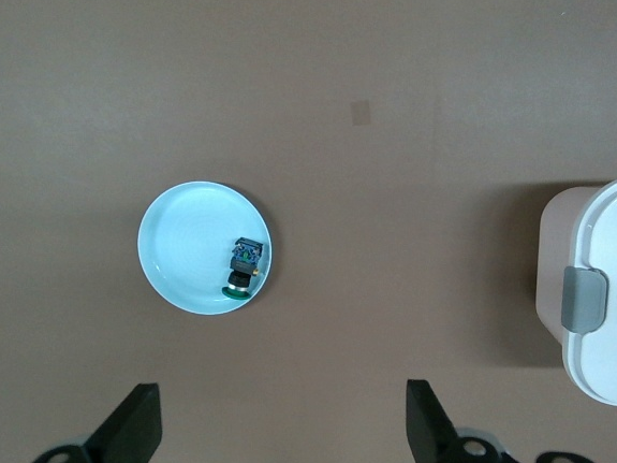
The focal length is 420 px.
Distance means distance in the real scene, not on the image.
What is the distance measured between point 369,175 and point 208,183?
8.27 inches

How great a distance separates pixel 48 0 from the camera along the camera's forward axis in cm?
53.6

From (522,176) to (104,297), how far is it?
60.2cm

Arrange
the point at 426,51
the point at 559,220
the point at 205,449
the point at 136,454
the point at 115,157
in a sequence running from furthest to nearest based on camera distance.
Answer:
the point at 205,449 > the point at 115,157 > the point at 426,51 > the point at 559,220 > the point at 136,454

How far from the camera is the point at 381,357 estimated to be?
1.938ft

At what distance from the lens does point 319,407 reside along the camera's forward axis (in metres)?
0.614

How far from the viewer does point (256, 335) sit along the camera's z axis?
600mm

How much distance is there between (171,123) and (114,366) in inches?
14.77

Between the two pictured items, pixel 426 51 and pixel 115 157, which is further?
pixel 115 157

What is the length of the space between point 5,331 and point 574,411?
0.849 meters

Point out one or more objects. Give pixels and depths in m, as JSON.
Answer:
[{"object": "blue plate", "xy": [179, 248], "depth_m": 0.582}]

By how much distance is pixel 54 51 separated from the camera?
0.548 m

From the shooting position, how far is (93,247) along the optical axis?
596mm

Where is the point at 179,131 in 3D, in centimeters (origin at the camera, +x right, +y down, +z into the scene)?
(-17.1, -13.3, 55.3)

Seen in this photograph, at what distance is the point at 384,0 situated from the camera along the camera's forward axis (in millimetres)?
502

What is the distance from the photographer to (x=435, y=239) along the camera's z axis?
553mm

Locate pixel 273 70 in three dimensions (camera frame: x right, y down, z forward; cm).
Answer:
(-4.5, -20.5, 52.8)

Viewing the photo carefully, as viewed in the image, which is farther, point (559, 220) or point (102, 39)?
point (102, 39)
